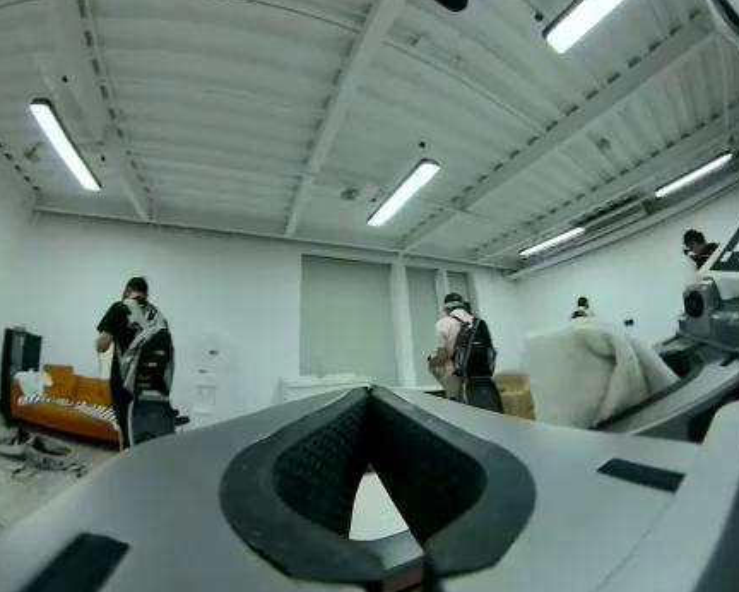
Let me know the depth of the spot at pixel [296, 132]. -> 2.06 m
The spot at pixel [207, 185] closer than 6 m to the lens? -> yes
Camera-wise, the spot at pixel [431, 148] or the spot at pixel [163, 264], which is closer? -> the spot at pixel [431, 148]
Where along the depth axis is the spot at pixel [177, 110], counting from the camera? -> 1.57 m
Estimate the true distance between the spot at pixel [431, 148] and the spot at pixel [177, 110]. -> 2.46 m
Camera distance of the spot at pixel [555, 139]? -> 1.99 m
i need the depth for the spot at pixel [235, 187] -> 2.77 m
How far is the spot at pixel [296, 132] away from the spot at pixel [207, 185]? -> 1.45 m
